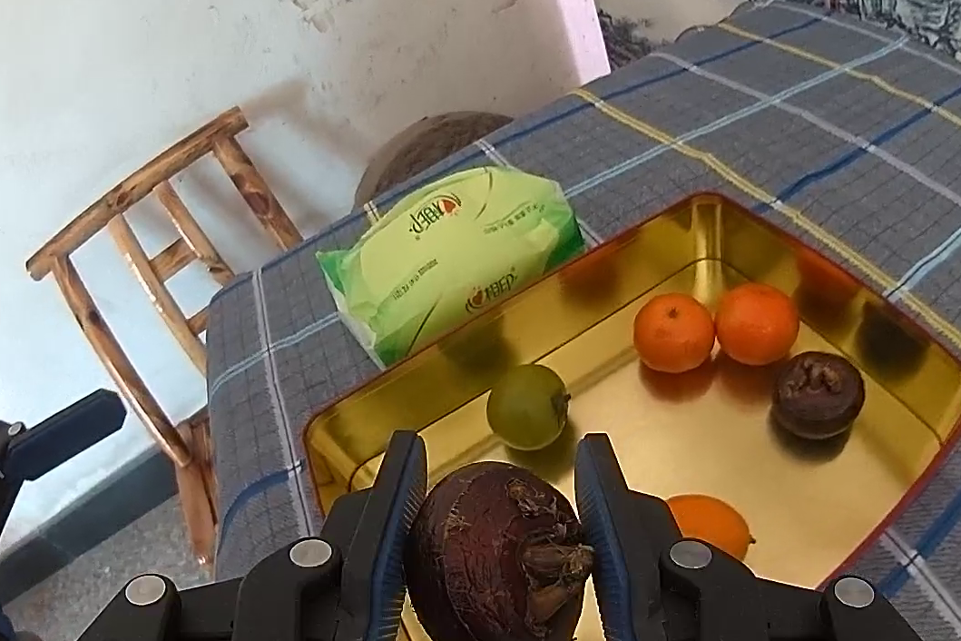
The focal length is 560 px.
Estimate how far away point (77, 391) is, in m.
0.918
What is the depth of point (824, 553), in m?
0.178
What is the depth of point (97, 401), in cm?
17.3
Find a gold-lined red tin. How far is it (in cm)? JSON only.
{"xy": [677, 440], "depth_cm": 23.5}
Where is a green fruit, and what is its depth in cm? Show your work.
Location: (527, 409)
Edge pixels: (499, 438), (560, 377)
Span in the image = sqrt((560 - 499)^2 + (438 - 377)^2) = 86 px
Real span ≈ 3.7 cm
Distance from the camera = focal length * real span / span in the image = 560 * 3.7 / 86 = 24.1 cm
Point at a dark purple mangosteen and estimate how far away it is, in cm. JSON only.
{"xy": [495, 581], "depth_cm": 8.4}
